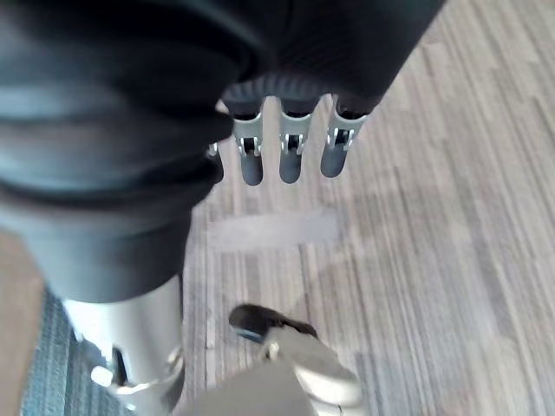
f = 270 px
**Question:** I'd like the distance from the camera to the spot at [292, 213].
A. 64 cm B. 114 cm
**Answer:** A. 64 cm

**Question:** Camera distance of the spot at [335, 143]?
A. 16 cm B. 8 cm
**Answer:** A. 16 cm

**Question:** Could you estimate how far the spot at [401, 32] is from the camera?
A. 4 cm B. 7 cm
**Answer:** B. 7 cm

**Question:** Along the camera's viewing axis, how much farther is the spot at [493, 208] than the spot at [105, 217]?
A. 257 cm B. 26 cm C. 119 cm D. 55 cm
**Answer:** D. 55 cm

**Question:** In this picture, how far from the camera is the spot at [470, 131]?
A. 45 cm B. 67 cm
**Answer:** B. 67 cm

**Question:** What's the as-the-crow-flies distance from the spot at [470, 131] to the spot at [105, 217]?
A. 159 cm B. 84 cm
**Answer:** B. 84 cm

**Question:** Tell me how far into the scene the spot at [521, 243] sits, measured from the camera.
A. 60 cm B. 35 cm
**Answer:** A. 60 cm

